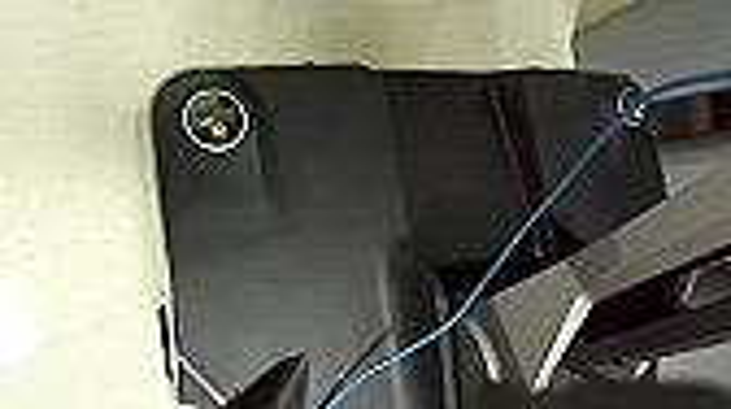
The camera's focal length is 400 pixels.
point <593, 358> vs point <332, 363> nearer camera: point <593, 358>
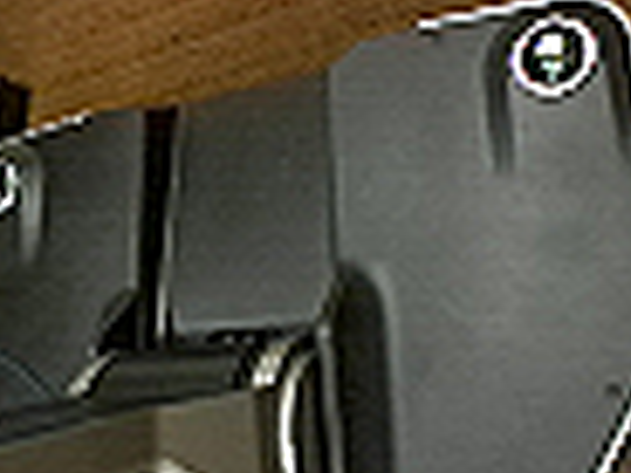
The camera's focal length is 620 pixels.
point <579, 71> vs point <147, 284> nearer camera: point <579, 71>
